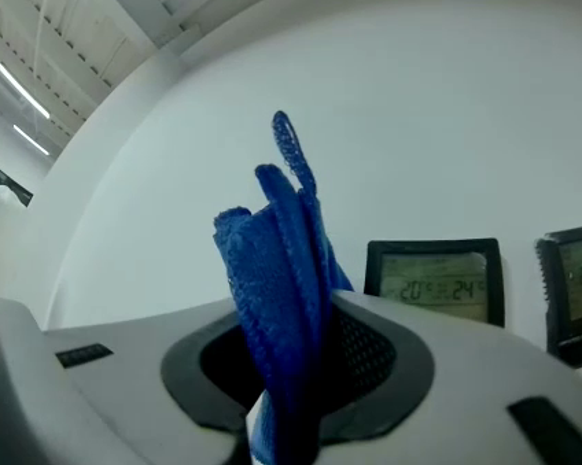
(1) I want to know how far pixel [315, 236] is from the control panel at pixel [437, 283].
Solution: 82 millimetres.
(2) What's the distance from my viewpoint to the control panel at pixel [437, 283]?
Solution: 105 millimetres.
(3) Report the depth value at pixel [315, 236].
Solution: 86 millimetres.
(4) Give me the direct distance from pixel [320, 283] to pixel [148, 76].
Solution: 1694 millimetres.
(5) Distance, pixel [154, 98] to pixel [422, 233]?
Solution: 1613 millimetres.
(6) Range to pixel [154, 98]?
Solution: 1057 millimetres.
